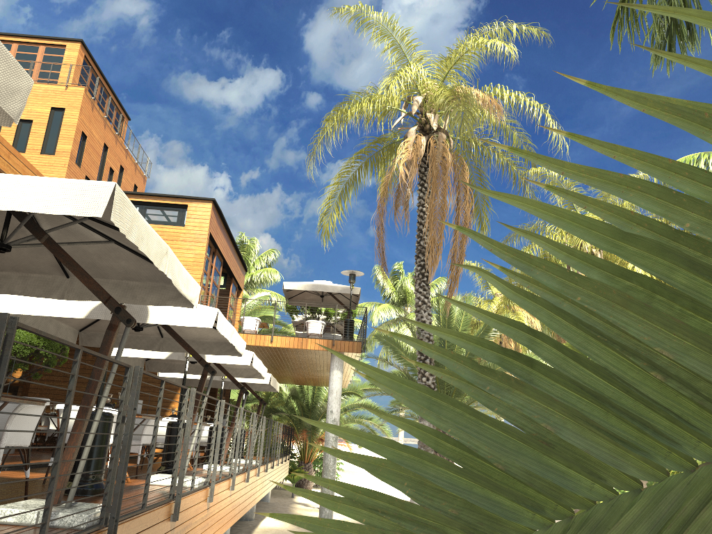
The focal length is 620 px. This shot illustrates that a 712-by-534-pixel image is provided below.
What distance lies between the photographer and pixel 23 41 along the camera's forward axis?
29721mm

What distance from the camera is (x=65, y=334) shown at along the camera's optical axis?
27.4 feet

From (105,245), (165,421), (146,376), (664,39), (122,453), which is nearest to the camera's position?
(122,453)

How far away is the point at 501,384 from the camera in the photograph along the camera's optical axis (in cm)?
46

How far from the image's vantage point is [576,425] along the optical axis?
41 cm

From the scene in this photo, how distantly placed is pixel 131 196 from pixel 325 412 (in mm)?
15597

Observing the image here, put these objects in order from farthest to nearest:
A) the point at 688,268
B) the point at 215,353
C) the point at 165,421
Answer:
the point at 165,421 → the point at 215,353 → the point at 688,268

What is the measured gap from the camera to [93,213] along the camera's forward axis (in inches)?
130

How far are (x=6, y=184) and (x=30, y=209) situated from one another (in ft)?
0.67

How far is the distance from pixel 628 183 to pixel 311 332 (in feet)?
60.8

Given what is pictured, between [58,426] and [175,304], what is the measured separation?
2.11 metres

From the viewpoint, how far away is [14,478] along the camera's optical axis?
6.57 metres

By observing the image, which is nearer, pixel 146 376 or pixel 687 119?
pixel 687 119

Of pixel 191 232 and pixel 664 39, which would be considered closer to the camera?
pixel 664 39

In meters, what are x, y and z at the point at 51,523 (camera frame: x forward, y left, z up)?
(3.68, 1.82, -1.60)

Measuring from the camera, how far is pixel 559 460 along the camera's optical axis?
1.36ft

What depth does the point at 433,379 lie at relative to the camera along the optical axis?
13884mm

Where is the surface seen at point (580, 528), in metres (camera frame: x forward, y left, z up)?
(0.39, -0.14, -0.17)

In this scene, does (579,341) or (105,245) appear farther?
(105,245)

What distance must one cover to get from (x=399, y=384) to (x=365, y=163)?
16.8 meters

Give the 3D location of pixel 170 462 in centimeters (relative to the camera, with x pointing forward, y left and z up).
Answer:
(863, 260, -290)

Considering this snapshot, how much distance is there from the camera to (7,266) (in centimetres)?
550

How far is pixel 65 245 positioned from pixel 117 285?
611 millimetres
